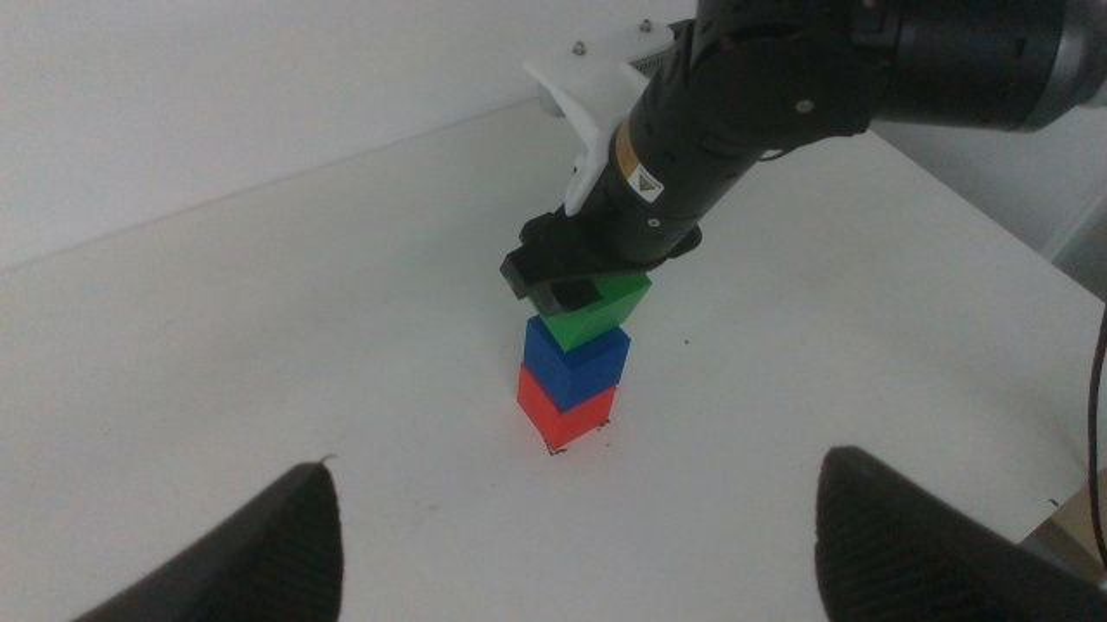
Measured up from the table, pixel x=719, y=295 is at 0.0 centimetres.
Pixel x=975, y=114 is 35.7 centimetres above the table.
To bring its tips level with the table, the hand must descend 39.4 centimetres.
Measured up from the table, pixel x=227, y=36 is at 14.7 centimetres.
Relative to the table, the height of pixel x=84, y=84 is 13.9 centimetres.
